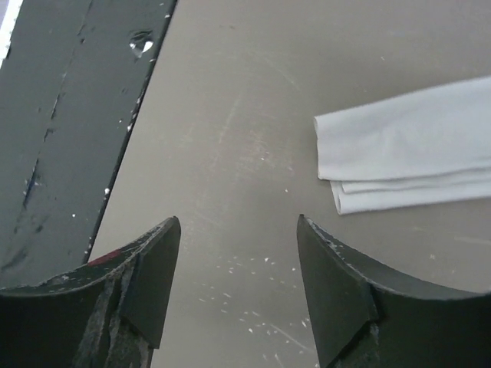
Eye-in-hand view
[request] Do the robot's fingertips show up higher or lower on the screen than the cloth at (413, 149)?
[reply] lower
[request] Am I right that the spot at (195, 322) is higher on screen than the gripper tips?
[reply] no
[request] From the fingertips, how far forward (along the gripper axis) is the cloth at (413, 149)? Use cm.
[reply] 8.3
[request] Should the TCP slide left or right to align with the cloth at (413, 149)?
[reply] right
